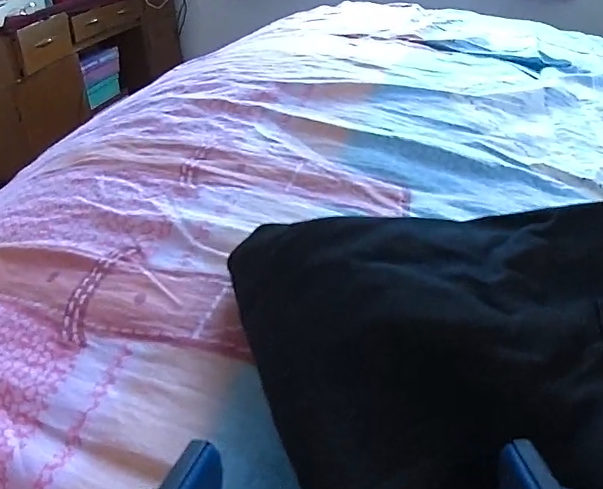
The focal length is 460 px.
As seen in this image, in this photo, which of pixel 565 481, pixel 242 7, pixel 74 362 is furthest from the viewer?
pixel 242 7

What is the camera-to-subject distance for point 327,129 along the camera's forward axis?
325 mm

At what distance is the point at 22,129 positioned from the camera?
132.4cm

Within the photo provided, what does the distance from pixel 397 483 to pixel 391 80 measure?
397mm

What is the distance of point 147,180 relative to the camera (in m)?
0.273

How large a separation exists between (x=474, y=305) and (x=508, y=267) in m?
0.029

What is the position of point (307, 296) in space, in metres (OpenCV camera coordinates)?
(0.002, 0.017, 0.152)

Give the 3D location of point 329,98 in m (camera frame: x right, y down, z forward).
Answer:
(0.021, -0.123, 0.370)

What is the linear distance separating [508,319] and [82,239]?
0.692 feet

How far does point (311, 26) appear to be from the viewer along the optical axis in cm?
82.4

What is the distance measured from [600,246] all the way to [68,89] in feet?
5.721

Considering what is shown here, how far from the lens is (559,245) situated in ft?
0.514

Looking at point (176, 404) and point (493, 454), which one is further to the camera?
point (176, 404)

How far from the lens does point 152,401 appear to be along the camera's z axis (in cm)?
15.5

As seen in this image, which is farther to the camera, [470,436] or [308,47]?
[308,47]

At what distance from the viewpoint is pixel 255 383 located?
159 mm

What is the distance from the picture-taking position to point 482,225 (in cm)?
17.8

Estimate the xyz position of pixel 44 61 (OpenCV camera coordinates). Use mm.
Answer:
(-896, -668, 1329)

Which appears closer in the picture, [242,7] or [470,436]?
[470,436]

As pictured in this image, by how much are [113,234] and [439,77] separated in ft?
1.235

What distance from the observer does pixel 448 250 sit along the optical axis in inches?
6.26

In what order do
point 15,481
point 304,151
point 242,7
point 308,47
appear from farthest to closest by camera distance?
1. point 242,7
2. point 308,47
3. point 304,151
4. point 15,481

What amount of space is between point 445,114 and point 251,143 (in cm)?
16.8
